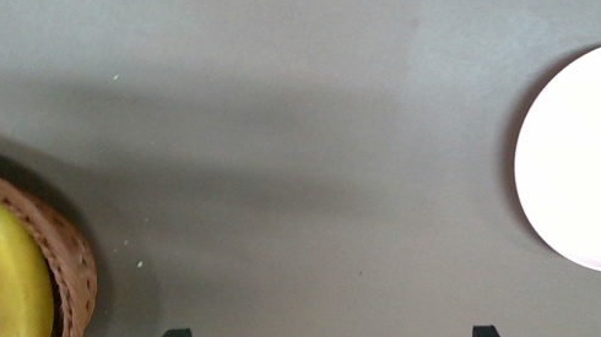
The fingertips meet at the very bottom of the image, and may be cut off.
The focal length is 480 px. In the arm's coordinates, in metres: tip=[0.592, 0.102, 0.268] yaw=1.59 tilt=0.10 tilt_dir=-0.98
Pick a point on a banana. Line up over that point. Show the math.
Banana: pixel (12, 304)
Spot straight below the gripper: (374, 178)
Offset right in the picture: about -0.316 m
Offset up in the picture: about -0.101 m
Picture right, in the arm's axes = (cos(yaw), sin(yaw)) = (cos(1.59), sin(1.59)) = (-0.019, 1.000)
Picture up, in the arm's axes = (-sin(yaw), cos(yaw)) = (-1.000, -0.019)
Move = offset right * picture right + offset up * picture up = -0.316 * (-0.019, 1.000) + (-0.101) * (-1.000, -0.019) = (0.107, -0.314) m
New position = tip + move = (0.592, 0.102) + (0.107, -0.314) = (0.699, -0.212) m
Distance to move = sqrt(0.107^2 + (-0.314)^2) = 0.332 m
Lined up already (within 0.02 m)? 0.332 >= 0.02, so no
